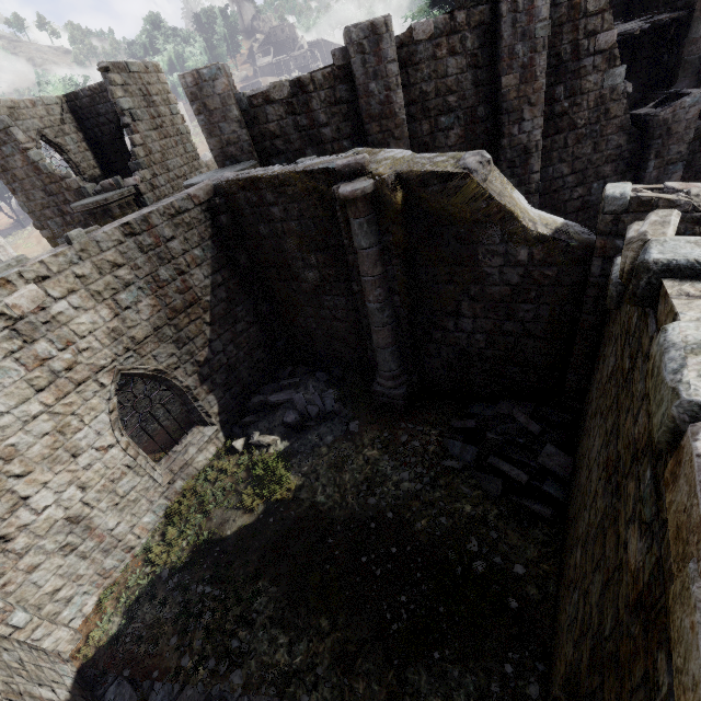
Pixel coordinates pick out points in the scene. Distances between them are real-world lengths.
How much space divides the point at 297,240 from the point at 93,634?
998 cm

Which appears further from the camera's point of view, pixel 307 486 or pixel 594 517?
pixel 307 486

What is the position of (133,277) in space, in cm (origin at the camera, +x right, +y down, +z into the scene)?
(-487, -163, 784)

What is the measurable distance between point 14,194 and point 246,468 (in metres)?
16.4

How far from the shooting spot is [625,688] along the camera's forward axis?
2.10 m

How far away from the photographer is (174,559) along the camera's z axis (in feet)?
27.6

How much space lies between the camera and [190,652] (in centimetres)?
697

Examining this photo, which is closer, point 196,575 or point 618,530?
point 618,530

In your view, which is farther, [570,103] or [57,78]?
[57,78]

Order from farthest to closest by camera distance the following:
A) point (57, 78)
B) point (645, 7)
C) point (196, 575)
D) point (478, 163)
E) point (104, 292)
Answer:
point (57, 78) → point (645, 7) → point (196, 575) → point (104, 292) → point (478, 163)

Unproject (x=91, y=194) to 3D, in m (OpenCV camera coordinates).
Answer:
(-10.98, -6.62, 14.86)

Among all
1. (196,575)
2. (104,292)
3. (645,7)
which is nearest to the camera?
(104,292)

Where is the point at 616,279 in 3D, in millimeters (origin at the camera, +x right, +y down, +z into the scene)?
(3336, -887, 4402)

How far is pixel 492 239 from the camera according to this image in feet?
22.3

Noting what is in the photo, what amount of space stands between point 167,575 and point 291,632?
3.47 metres

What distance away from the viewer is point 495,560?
681 cm

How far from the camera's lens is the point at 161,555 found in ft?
28.0

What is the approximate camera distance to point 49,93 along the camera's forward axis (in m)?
43.8

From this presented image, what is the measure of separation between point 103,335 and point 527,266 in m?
8.83

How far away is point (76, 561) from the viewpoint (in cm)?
769

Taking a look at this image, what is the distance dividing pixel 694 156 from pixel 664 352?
16.4 meters

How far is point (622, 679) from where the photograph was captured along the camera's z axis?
2.25 m

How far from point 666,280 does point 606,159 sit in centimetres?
1350
